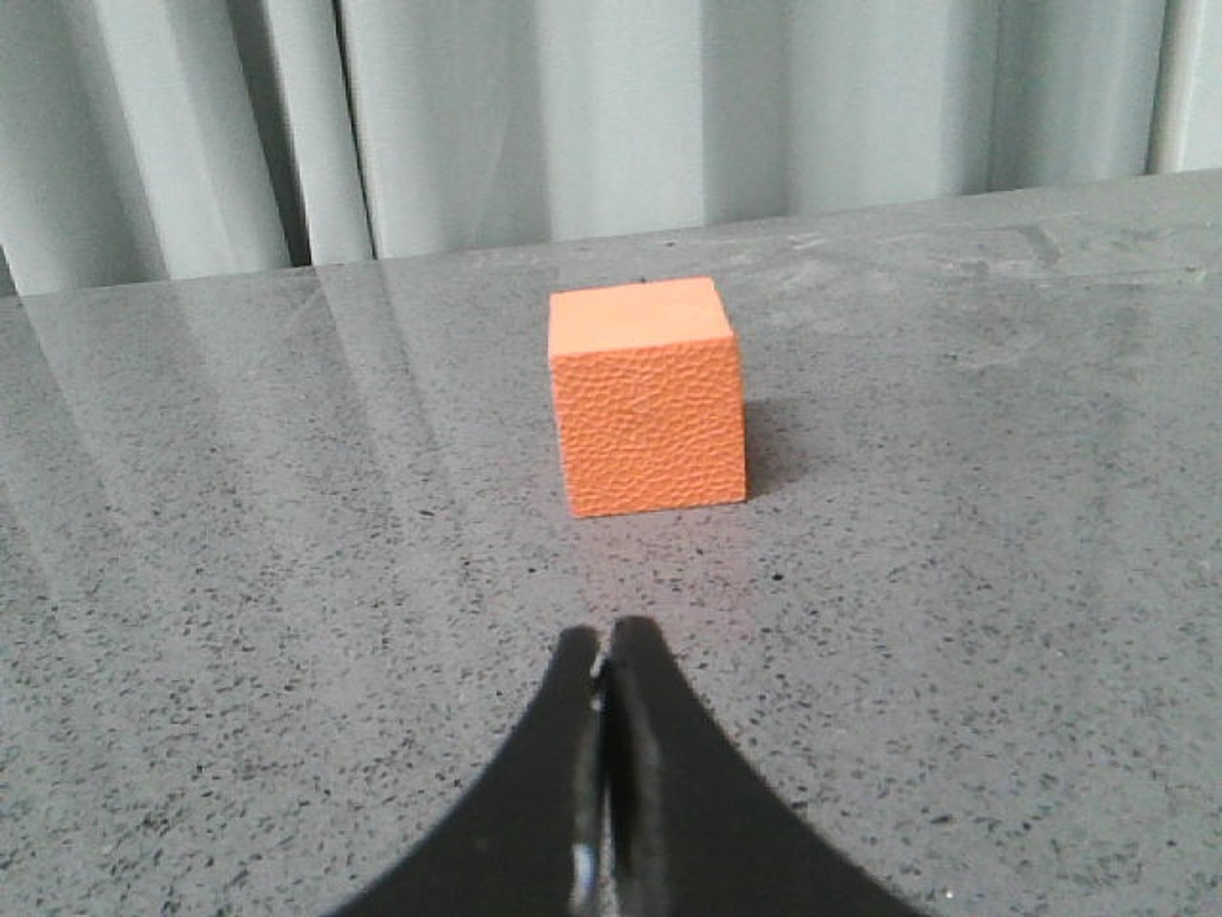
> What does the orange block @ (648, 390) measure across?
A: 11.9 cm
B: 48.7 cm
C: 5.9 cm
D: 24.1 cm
C
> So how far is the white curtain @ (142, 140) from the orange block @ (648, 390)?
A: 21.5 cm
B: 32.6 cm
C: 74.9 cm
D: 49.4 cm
D
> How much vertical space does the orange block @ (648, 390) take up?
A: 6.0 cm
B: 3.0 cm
A
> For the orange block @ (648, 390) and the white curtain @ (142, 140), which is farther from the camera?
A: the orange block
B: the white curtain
B
